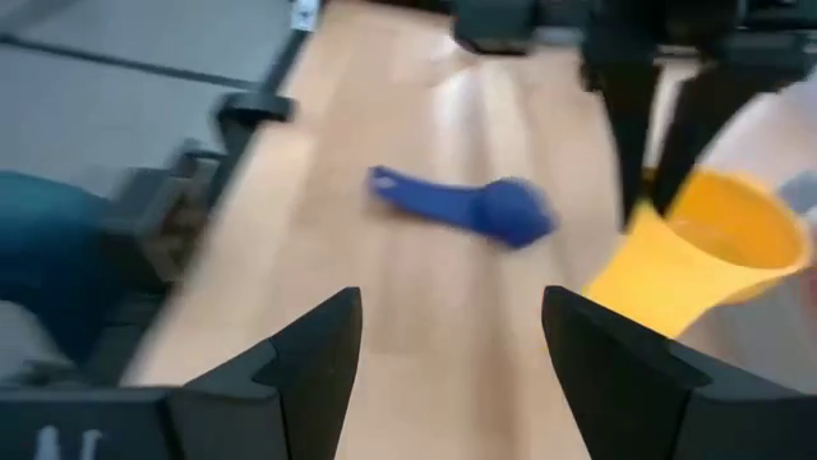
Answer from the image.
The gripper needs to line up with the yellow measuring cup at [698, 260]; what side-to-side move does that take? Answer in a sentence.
Centering the tool tip on the yellow measuring cup at [698, 260] calls for a sideways translation of 10 cm right.
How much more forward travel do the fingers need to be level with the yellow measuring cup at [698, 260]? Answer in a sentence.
The yellow measuring cup at [698, 260] lies ahead of the gripper tips, along the gripper axis, by 5 cm.
